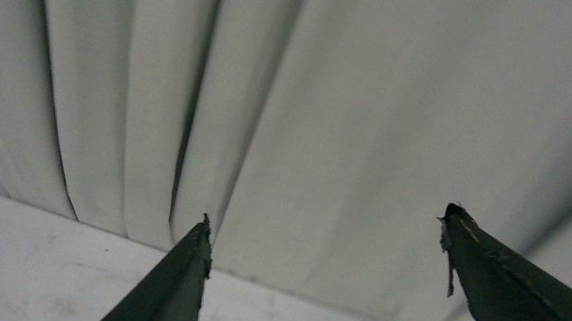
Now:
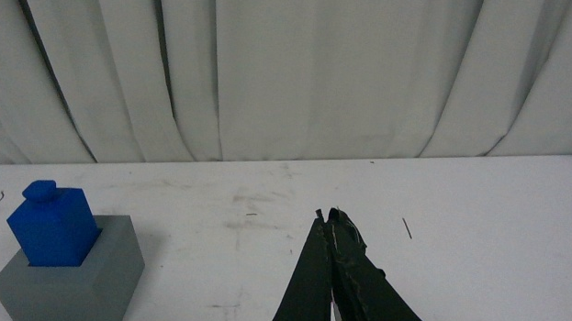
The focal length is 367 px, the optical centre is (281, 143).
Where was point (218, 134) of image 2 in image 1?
[212, 246]
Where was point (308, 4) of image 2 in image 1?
[354, 175]
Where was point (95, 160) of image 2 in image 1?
[77, 219]
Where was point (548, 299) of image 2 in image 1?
out of view
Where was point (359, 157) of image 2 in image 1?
[352, 315]
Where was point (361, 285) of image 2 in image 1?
on the gripper
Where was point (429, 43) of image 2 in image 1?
hidden
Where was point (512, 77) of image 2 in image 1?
hidden
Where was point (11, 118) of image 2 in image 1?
[1, 158]
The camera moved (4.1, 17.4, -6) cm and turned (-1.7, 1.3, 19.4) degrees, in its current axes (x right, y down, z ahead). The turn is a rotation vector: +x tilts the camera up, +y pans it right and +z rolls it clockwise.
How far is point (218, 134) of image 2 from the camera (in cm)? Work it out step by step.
In image 1: (212, 246)
Lens distortion: small
Corrected for the turn = (212, 246) rotated by (1.7, -1.3, -19.4) degrees = (240, 253)
Shift in y = 253 - 134 = 119 px
Pixels from centre = 253 - 143 = 110 px
Depth = (focal length · move down - pixels from centre · move ahead) / shift = (367 · 17.4 - 110 · (-6)) / 119 = (6385.8 - (-660)) / 119 = 7045.8 / 119 = 59.2 cm
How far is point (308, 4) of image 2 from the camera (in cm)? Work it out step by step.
In image 1: (354, 175)
Lens distortion: small
Corrected for the turn = (354, 175) rotated by (1.7, -1.3, -19.4) degrees = (350, 140)
Shift in y = 140 - 4 = 136 px
Pixels from centre = 140 - 143 = -3 px
Depth = (focal length · move down - pixels from centre · move ahead) / shift = (367 · 17.4 - (-3) · (-6)) / 136 = (6385.8 - 18) / 136 = 6367.8 / 136 = 46.8 cm
